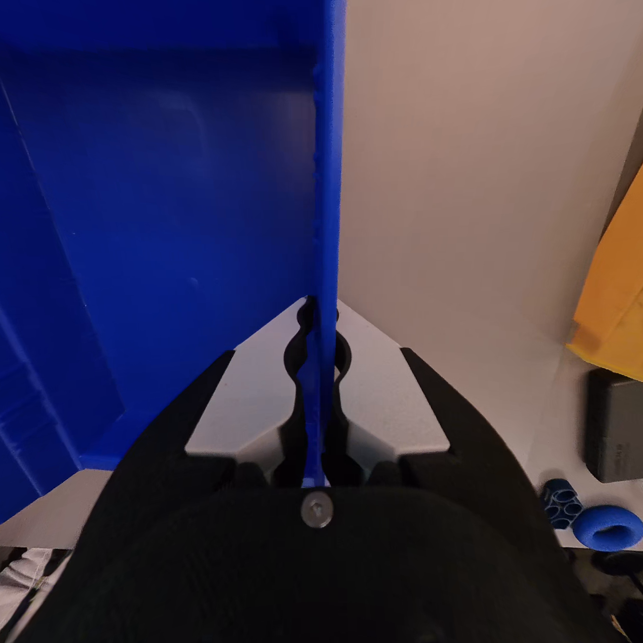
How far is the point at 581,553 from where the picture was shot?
4.565ft

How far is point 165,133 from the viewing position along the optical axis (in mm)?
161

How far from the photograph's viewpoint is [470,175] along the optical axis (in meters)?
0.161

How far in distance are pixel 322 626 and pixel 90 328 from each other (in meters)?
0.259

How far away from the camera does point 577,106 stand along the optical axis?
144 millimetres

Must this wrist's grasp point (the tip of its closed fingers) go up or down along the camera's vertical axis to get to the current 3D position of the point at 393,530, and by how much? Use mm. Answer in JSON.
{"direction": "down", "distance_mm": 50}

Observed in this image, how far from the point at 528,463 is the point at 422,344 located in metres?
0.221

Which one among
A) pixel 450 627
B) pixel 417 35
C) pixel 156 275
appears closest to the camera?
pixel 450 627

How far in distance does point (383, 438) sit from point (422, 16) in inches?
7.73

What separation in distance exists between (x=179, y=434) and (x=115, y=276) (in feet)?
0.614

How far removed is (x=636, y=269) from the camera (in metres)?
0.167

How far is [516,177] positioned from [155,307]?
0.259 m

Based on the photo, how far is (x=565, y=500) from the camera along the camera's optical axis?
0.298 metres

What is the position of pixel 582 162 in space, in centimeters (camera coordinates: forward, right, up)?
(15.4, 14.9, 9.1)

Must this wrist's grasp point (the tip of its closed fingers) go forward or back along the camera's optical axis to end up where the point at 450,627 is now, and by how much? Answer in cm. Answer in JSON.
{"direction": "back", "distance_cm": 11.5}

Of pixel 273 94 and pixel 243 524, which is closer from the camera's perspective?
pixel 243 524

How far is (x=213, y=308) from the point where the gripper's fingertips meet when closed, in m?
0.096

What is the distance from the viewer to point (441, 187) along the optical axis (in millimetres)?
165

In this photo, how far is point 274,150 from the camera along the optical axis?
16.1 cm

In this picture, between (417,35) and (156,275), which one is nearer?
(417,35)

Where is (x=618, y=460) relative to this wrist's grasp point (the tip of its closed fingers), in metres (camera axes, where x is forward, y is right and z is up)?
(0.103, 0.283, -0.145)

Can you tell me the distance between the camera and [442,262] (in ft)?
0.602

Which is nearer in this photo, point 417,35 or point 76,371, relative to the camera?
point 417,35

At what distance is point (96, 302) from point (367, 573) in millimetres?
253

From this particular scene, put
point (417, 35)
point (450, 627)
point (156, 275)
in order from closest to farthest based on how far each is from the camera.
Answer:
1. point (450, 627)
2. point (417, 35)
3. point (156, 275)

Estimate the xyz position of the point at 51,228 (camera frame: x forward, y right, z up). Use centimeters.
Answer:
(18.6, -18.6, 6.4)

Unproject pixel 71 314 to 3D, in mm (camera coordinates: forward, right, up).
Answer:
(202, -187, 5)
